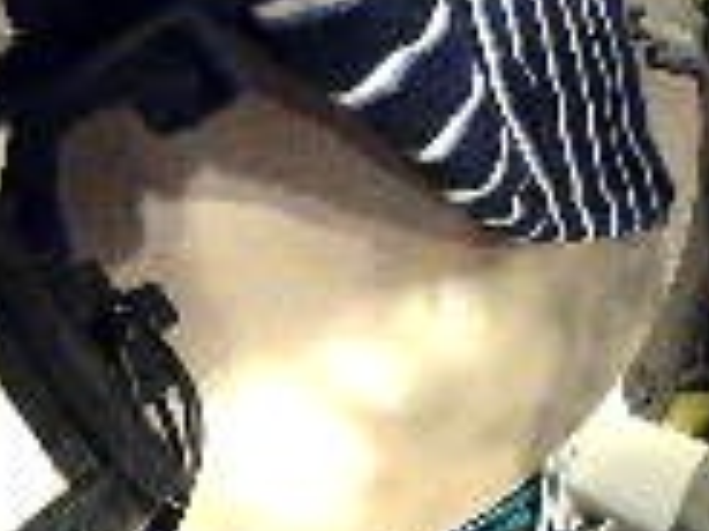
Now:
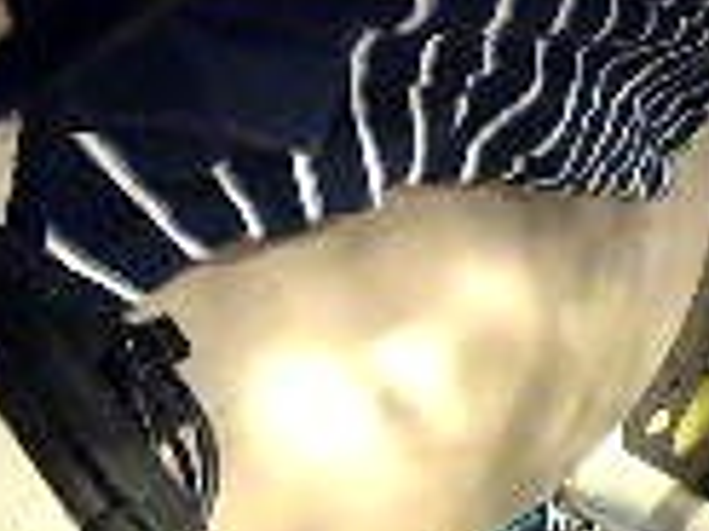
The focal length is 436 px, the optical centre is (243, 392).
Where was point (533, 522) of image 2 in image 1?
[520, 518]
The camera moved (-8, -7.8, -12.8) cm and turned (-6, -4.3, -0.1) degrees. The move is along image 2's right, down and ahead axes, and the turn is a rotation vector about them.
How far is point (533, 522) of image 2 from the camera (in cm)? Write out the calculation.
In image 1: (520, 518)
Lens distortion: too large to triangulate
Estimated depth ≈ 46.7 cm
